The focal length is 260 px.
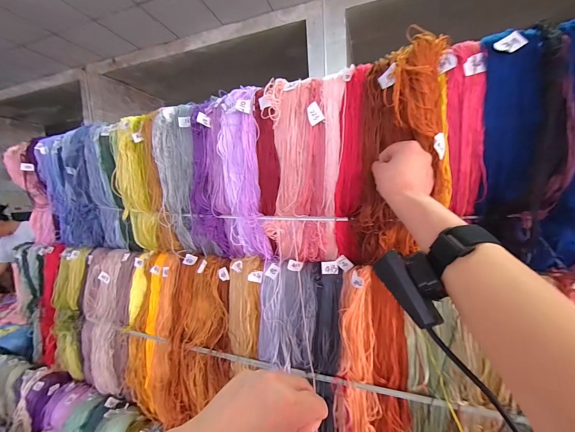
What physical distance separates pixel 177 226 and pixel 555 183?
23.57 inches

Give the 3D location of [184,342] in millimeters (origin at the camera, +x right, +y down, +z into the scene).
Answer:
(-200, 244, 505)

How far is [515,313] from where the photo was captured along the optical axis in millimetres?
164

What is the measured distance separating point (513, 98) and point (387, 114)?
13.8 cm

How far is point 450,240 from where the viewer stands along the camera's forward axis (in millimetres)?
218

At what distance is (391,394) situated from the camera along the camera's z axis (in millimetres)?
375

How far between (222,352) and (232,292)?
0.107m

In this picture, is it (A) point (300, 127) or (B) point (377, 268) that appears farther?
(A) point (300, 127)

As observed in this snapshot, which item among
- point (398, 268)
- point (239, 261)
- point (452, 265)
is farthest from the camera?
point (239, 261)

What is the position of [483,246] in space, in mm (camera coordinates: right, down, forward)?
(153, 24, 203)

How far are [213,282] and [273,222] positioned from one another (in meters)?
0.169

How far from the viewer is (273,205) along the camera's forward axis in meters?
0.450

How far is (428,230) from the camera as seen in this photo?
240 millimetres

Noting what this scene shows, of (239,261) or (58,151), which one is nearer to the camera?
(239,261)

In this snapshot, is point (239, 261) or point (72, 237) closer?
point (239, 261)

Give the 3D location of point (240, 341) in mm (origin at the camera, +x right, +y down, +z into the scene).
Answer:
(-84, 225, 467)

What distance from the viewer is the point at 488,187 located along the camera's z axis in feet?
1.089

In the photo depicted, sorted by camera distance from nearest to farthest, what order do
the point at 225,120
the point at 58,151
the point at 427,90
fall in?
the point at 427,90, the point at 225,120, the point at 58,151

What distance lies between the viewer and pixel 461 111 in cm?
32.5

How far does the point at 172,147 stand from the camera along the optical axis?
0.506m

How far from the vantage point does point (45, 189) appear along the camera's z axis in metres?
0.712

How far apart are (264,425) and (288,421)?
0.018 meters

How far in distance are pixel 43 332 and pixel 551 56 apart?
1168 millimetres
